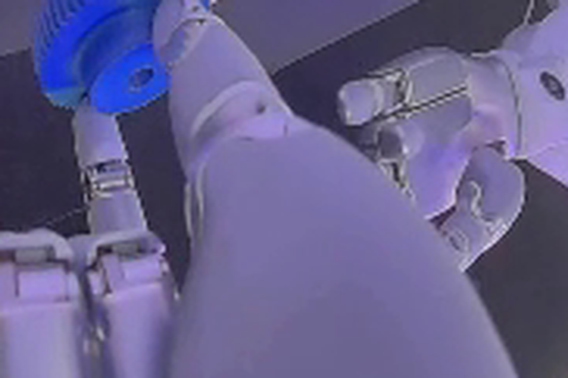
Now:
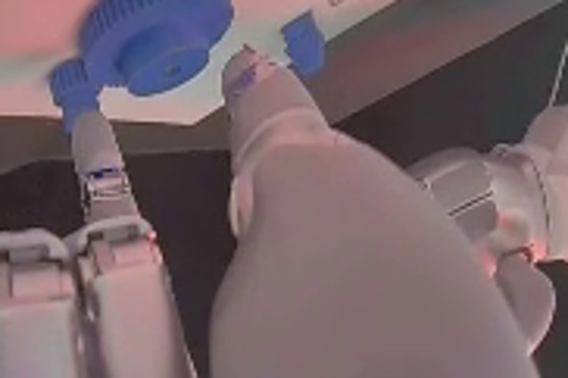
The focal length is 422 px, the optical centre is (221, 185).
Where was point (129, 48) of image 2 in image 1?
moved
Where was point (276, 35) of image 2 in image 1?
out of view
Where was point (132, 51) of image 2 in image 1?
moved
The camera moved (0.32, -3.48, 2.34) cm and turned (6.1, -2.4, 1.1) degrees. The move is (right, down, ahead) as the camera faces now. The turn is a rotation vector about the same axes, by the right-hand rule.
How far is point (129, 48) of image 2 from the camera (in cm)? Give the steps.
Same point in image 1: it moved, so can't triangulate
Depth by eye ≈ 14.9 cm
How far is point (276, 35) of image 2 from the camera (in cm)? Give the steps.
Same point in image 1: out of view, so can't triangulate
Depth by eye ≈ 23.9 cm
